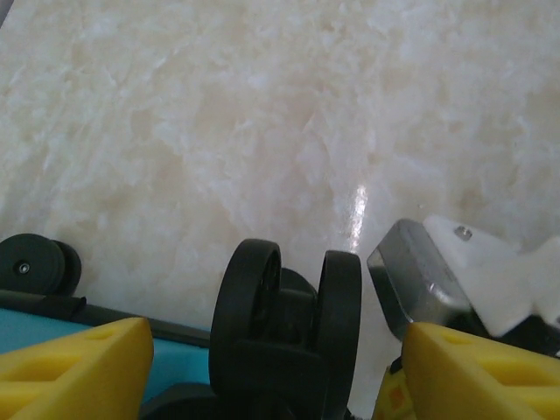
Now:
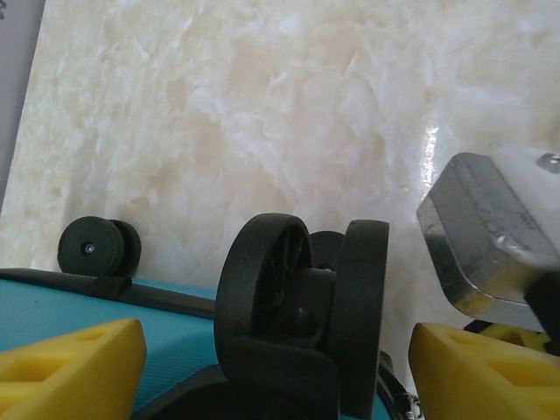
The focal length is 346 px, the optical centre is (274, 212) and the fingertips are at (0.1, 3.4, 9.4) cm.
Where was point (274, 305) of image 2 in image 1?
[259, 318]
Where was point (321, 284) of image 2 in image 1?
[300, 302]
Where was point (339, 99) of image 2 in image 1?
[297, 151]
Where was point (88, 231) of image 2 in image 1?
[26, 249]
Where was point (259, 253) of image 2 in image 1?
[256, 270]
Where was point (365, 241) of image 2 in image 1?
[344, 266]
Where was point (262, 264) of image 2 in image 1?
[259, 280]
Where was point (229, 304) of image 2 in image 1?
[229, 313]
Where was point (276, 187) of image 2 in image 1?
[232, 223]
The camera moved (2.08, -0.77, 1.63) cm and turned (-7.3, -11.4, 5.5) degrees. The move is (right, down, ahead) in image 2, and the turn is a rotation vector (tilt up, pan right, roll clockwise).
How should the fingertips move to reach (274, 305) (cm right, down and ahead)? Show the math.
Match in image 1: (259, 318)
Lens distortion: small
Corrected for the turn = (259, 318) rotated by (7.3, 11.4, -5.5) degrees = (336, 270)
Shift in x = 336 - 274 = 62 px
Pixels from centre = 336 - 274 = 62 px
Depth = (focal length * move right - pixels from centre * move ahead) / shift = (346 * 2.08 - 62 * 1.63) / 62 = (719.68 - 101.06) / 62 = 618.62 / 62 = 10.0 cm
Right of the camera = (x - centre x) * depth / focal length = (274 - 274) * 10.0 / 346 = 0.0 cm
Down from the camera = (y - centre y) * depth / focal length = (305 - 212) * 10.0 / 346 = 2.7 cm
Offset = (right, down, depth) - fingertips = (0.0, 2.7, 10.0) - (0.1, 3.4, 9.4) = (-0.1, -0.7, 0.6) cm
If I closed now, would that point be between the fingertips? maybe
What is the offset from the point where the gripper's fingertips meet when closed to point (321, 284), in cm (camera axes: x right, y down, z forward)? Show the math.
Match in image 1: (300, 302)
Lens distortion: small
Corrected for the turn = (300, 302) rotated by (7.3, 11.4, -5.5) degrees = (376, 252)
Shift in x = 376 - 321 = 55 px
Pixels from centre = 376 - 274 = 102 px
Depth = (focal length * move right - pixels from centre * move ahead) / shift = (346 * 2.08 - 102 * 1.63) / 55 = (719.68 - 166.26) / 55 = 553.42 / 55 = 10.1 cm
Right of the camera = (x - centre x) * depth / focal length = (321 - 274) * 10.1 / 346 = 1.4 cm
Down from the camera = (y - centre y) * depth / focal length = (284 - 212) * 10.1 / 346 = 2.1 cm
Offset = (right, down, depth) - fingertips = (1.4, 2.1, 10.1) - (0.1, 3.4, 9.4) = (1.3, -1.3, 0.7) cm
If I closed now, would that point be between the fingertips? maybe
